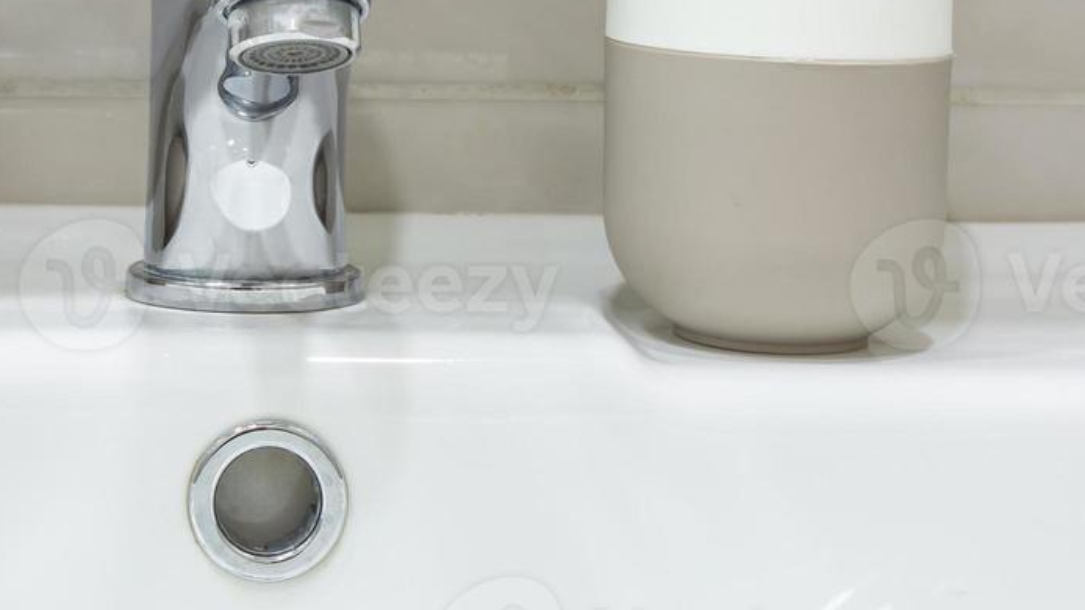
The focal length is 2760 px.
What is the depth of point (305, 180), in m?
0.591
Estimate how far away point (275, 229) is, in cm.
59.0
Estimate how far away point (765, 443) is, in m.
0.559
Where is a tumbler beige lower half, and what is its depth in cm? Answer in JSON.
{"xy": [773, 193], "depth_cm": 55.8}
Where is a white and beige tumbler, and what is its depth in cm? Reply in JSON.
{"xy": [777, 52], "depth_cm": 55.7}
